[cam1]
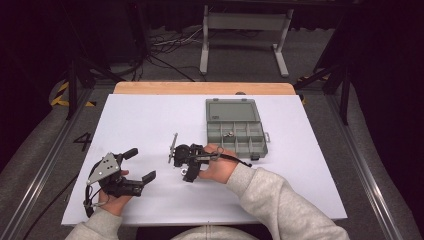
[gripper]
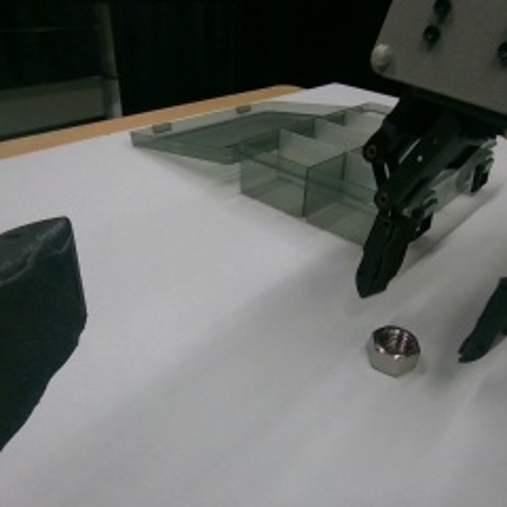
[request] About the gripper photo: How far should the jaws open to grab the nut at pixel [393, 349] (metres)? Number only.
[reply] 0.023
